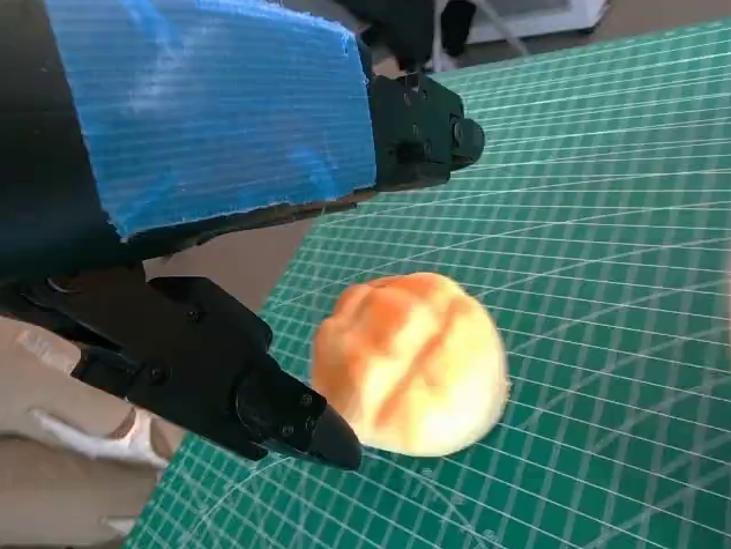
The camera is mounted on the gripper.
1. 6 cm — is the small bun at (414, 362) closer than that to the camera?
No
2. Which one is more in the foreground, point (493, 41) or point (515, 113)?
Point (515, 113)
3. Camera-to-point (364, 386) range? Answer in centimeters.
15.8 cm
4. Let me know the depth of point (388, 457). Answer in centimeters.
18.6 cm
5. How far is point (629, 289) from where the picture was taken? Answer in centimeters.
17.7 cm
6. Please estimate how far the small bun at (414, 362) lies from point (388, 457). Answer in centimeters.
5.4 cm
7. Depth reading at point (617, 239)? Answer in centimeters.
19.2 cm
